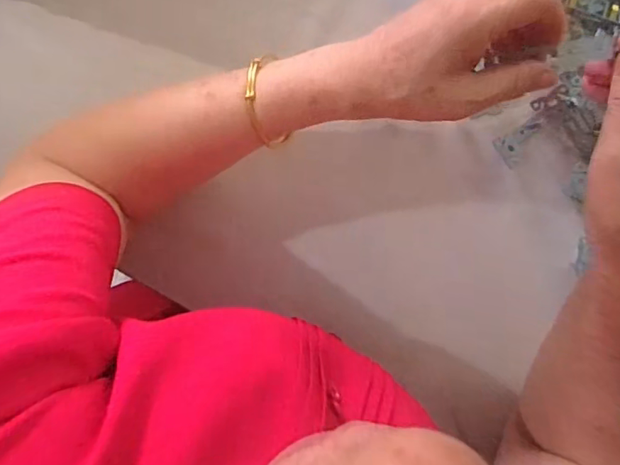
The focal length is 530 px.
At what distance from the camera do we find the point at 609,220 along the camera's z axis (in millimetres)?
306

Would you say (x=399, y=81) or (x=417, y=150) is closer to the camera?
(x=399, y=81)

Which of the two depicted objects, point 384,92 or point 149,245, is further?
point 149,245

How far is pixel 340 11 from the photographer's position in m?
0.45

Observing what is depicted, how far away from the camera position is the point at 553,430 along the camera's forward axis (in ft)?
1.41

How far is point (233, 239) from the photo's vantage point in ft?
1.53

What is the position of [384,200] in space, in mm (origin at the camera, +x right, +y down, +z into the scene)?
(67, -30, 465)

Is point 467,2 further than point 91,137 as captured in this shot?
No

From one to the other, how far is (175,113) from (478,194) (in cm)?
28.7

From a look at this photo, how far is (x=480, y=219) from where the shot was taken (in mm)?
494

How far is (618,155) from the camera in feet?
0.96

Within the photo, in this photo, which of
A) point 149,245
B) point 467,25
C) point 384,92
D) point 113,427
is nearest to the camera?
point 113,427

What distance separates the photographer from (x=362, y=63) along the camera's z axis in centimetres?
31.5

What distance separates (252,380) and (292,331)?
5.8cm

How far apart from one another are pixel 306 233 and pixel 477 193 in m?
0.16

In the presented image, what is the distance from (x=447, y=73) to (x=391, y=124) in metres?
0.17

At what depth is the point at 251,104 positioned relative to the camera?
337mm

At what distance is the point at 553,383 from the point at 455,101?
261mm

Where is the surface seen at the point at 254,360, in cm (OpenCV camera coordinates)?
(-3.1, 7.1, 31.0)

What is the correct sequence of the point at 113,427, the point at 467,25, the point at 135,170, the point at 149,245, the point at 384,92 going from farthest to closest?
the point at 149,245
the point at 135,170
the point at 384,92
the point at 467,25
the point at 113,427

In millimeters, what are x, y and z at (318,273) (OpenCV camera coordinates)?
(8, 35, 470)

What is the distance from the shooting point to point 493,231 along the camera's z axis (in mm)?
498

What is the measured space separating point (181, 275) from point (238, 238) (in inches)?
2.28
